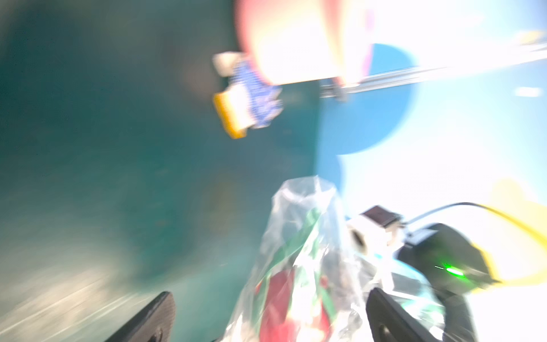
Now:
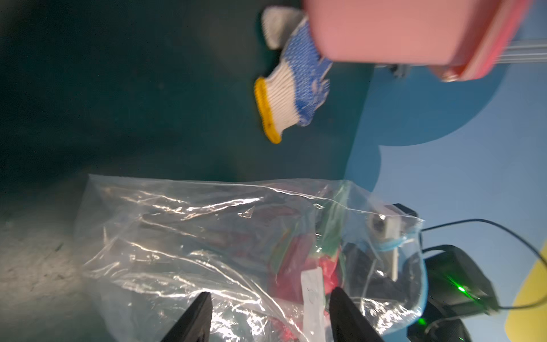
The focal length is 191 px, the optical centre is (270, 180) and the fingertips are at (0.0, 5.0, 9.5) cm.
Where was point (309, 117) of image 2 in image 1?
[263, 122]
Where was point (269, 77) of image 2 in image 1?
[222, 92]
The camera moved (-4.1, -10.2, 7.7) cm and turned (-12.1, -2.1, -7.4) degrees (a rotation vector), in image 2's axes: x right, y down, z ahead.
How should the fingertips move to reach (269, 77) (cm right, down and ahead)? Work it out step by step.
In image 1: (222, 92)
Lens distortion: small, but non-square pixels can throw off triangulation
Depth by eye ≈ 19.9 cm
Right of the camera ≈ -0.1 cm
Down from the camera ≈ -10.1 cm
From the fingertips = (right, down, depth) - fingertips = (-0.1, -10.1, 19.9) - (0.0, 5.0, 9.5) = (-0.1, -15.1, 10.4) cm
Between the fingers? no
